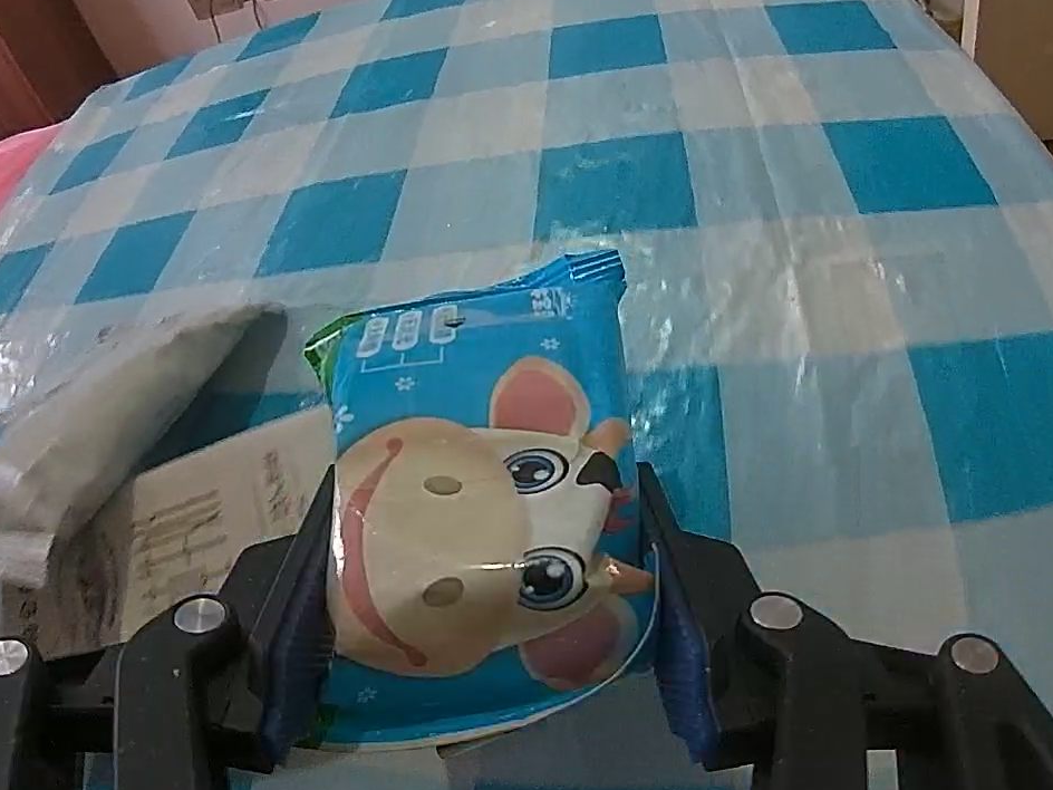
width of the blue packet at 490,591: 0.044 m
